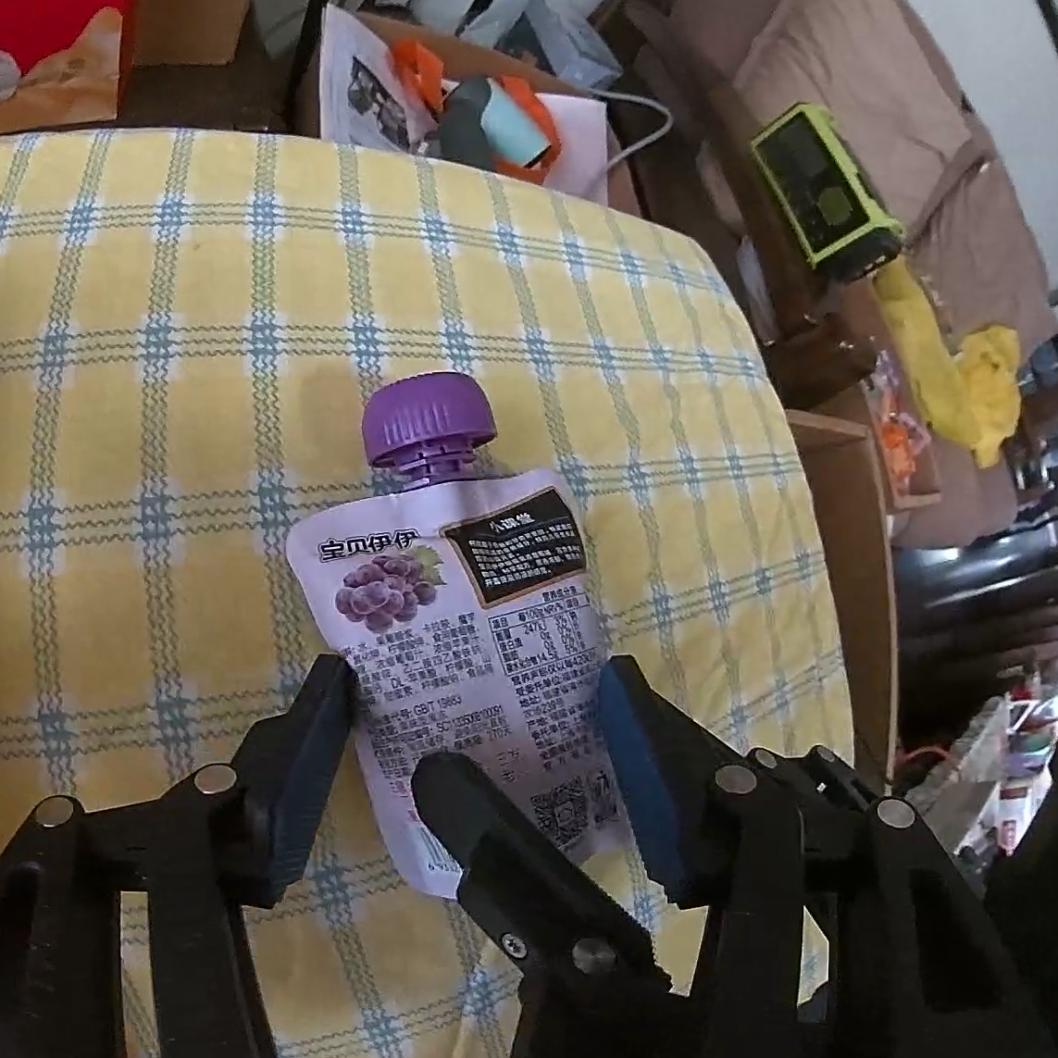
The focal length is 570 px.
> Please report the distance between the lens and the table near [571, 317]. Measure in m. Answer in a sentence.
The estimated depth of the table near [571, 317] from the camera is 0.194 m.
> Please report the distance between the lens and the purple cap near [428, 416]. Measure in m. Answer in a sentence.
The estimated depth of the purple cap near [428, 416] from the camera is 0.124 m.
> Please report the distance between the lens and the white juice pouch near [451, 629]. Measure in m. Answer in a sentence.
The estimated depth of the white juice pouch near [451, 629] from the camera is 0.119 m.
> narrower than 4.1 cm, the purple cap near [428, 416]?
Yep
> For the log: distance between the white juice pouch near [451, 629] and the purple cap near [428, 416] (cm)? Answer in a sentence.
As the crow flies, the white juice pouch near [451, 629] to the purple cap near [428, 416] is 4.6 cm.
